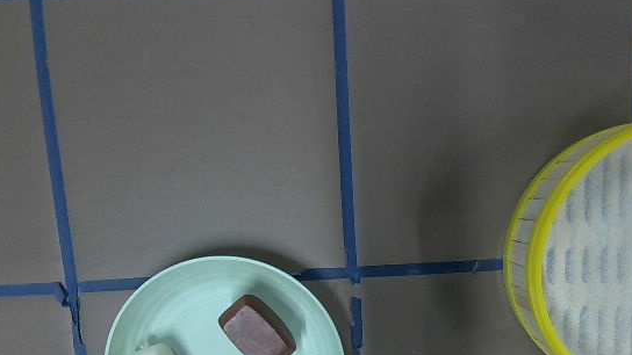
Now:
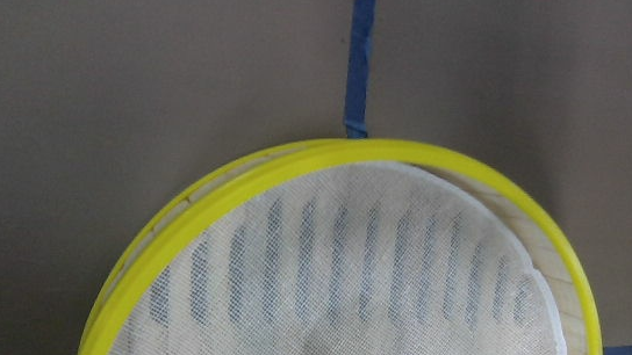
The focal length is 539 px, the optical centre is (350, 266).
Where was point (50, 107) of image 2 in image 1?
[491, 128]
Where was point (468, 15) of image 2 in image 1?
out of view
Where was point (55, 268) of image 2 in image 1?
[492, 204]
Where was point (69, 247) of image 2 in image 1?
[498, 194]
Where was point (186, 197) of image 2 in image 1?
[557, 162]
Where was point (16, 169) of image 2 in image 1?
[477, 159]
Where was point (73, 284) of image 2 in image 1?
[500, 212]
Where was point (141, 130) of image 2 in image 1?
[530, 133]
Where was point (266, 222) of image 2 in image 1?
[603, 167]
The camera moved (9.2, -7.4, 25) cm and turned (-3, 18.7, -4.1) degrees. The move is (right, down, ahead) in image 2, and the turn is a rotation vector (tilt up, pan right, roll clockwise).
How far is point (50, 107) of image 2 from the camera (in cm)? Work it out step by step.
In image 1: (491, 128)
Lens distortion: small
Without the rotation = (491, 128) rotated by (3, -18.7, 4.1) degrees = (323, 107)
Disparity in x = 323 - 50 = 273 px
Pixels from centre = 323 - 350 = -27 px
Depth = (focal length * move right - pixels from centre * move ahead) / disparity = (539 * 9.2 - (-27) * 25) / 273 = (4958.8 - (-675)) / 273 = 5633.8 / 273 = 20.6 cm
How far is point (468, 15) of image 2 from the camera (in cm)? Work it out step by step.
In image 1: out of view, so can't triangulate
Estimated depth ≈ 25.2 cm
